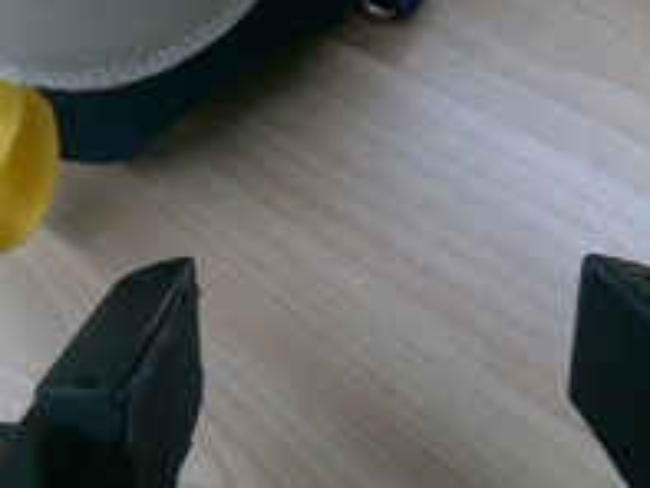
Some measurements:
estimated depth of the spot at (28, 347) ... 6.2 inches
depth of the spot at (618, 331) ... 3.6 inches
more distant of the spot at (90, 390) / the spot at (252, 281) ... the spot at (252, 281)
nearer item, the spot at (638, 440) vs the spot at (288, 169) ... the spot at (638, 440)
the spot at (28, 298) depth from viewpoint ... 6.3 inches
